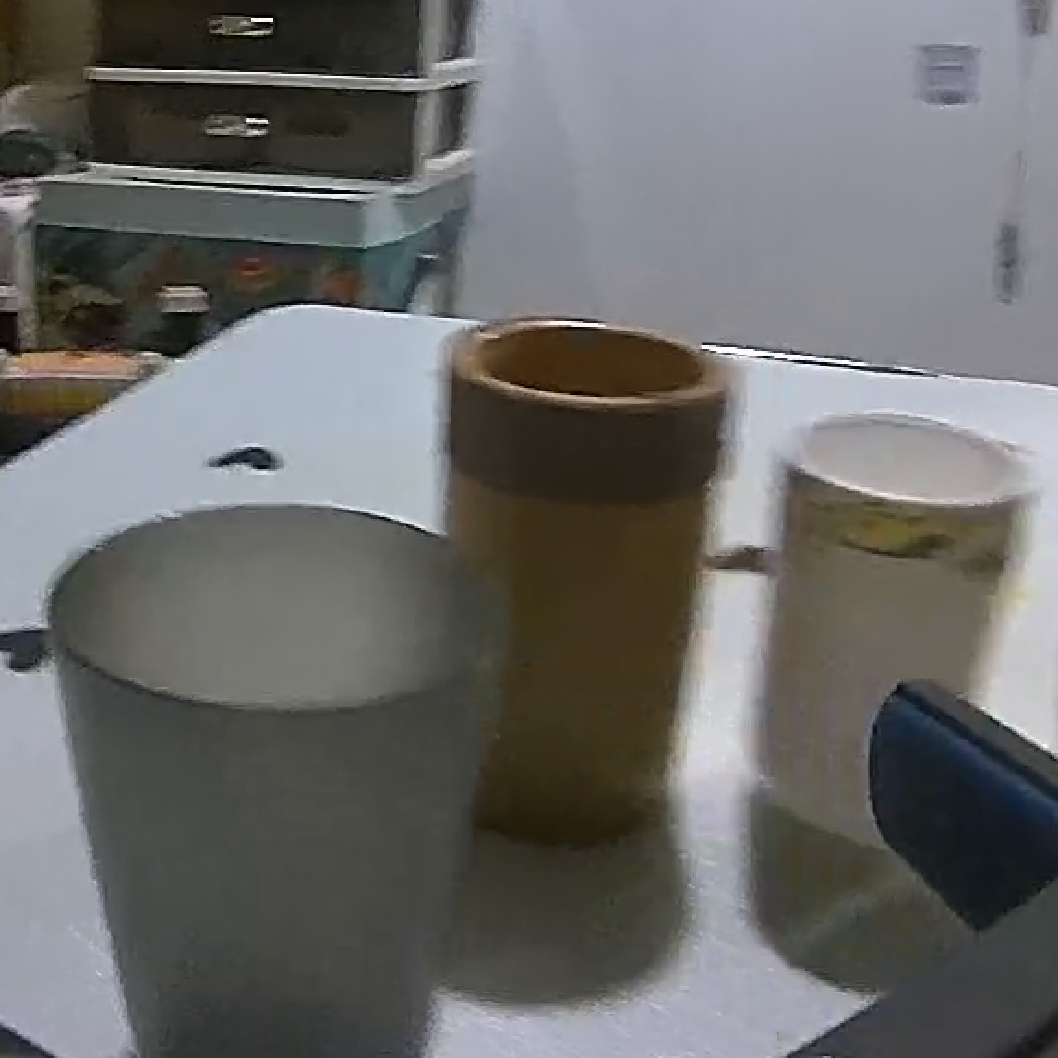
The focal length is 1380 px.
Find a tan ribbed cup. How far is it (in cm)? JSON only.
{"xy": [580, 436], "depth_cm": 30.4}
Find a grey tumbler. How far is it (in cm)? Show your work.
Position in the image: (292, 961)
Endpoints: (78, 790), (475, 790)
Span in pixels = 475 - 78 = 397 px
Real span ≈ 6.5 cm
Depth = focal length × real span / span in pixels = 1380 × 6.5 / 397 = 22.6 cm
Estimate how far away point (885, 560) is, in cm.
30.1
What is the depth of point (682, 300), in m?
1.361
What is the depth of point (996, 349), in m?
1.270
